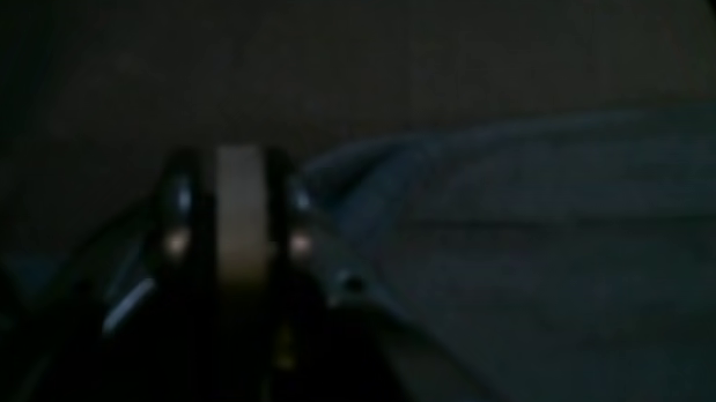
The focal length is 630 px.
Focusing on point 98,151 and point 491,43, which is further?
point 491,43

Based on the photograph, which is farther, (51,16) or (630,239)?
(630,239)

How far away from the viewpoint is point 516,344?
0.297 meters

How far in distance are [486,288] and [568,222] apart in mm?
57

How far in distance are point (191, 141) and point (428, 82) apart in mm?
111

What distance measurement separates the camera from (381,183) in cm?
26.0

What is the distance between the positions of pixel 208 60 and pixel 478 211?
0.136 m

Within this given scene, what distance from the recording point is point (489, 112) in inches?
11.69

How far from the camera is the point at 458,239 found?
28.4cm

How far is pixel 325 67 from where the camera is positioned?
0.249 m

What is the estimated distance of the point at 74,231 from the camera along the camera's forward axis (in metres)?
0.188

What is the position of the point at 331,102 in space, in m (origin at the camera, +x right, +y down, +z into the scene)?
(-0.012, -0.039, 0.250)

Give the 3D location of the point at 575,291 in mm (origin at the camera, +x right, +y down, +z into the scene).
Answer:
(98, 43, 318)

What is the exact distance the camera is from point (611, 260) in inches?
13.15

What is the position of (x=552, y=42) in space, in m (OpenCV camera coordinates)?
(0.087, -0.074, 0.322)

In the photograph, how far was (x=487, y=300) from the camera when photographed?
290mm

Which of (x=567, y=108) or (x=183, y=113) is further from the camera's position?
(x=567, y=108)

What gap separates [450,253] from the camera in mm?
281

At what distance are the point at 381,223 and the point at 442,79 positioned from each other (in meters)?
0.070

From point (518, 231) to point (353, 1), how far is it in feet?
0.413

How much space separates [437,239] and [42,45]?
17.4 centimetres
